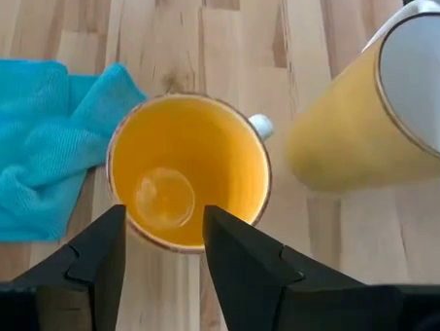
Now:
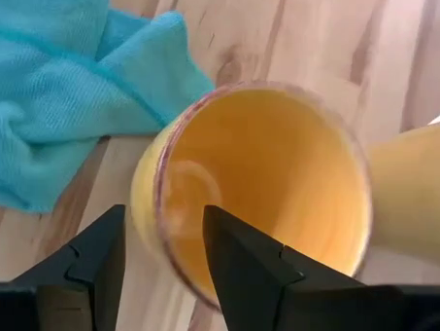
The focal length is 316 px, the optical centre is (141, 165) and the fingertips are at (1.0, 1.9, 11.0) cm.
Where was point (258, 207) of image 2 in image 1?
[218, 191]
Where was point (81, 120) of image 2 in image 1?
[67, 160]
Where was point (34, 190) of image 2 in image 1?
[48, 221]
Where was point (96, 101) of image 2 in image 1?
[74, 144]
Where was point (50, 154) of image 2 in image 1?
[52, 191]
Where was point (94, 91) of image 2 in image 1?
[70, 137]
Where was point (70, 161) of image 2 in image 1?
[69, 192]
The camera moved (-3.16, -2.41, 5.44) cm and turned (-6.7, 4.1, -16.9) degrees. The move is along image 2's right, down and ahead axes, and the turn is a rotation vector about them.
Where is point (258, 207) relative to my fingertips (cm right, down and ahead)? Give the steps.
Same point in image 1: (218, 191)
Lens distortion: small
With the camera's turn undone = (218, 191) rotated by (6.7, -4.1, 16.9) degrees = (189, 172)
Parallax in x = 189 - 258 = -69 px
Pixels from centre = 189 - 141 = 48 px
Depth = (focal length · move right - pixels from centre · move ahead) / parallax = (316 · (-3.16) - 48 · 5.44) / (-69) = (-998.56 - 261.12) / (-69) = -1259.68 / (-69) = 18.3 cm
Right of the camera = (x - centre x) · depth / focal length = (258 - 141) · 18.3 / 316 = 6.8 cm
Down from the camera = (y - centre y) · depth / focal length = (207 - 165) · 18.3 / 316 = 2.4 cm
From the fingertips = (right, down, depth) - fingertips = (6.8, 2.4, 18.3) - (1.0, 1.9, 11.0) = (5.8, 0.5, 7.3) cm
Between the fingers? no
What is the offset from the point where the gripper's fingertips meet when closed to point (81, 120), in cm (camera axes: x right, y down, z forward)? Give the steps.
Same point in image 1: (67, 160)
Lens distortion: small
With the camera's turn undone = (67, 160) rotated by (6.7, -4.1, 16.9) degrees = (52, 97)
Parallax in x = 52 - 81 = -29 px
Pixels from centre = 52 - 141 = -89 px
Depth = (focal length · move right - pixels from centre · move ahead) / parallax = (316 · (-3.16) - (-89) · 5.44) / (-29) = (-998.56 - (-484.16)) / (-29) = -514.4 / (-29) = 17.7 cm
Right of the camera = (x - centre x) · depth / focal length = (81 - 141) · 17.7 / 316 = -3.4 cm
Down from the camera = (y - centre y) · depth / focal length = (120 - 165) · 17.7 / 316 = -2.5 cm
From the fingertips = (right, down, depth) - fingertips = (-3.4, -2.5, 17.7) - (1.0, 1.9, 11.0) = (-4.4, -4.4, 6.7) cm
Between the fingers? no
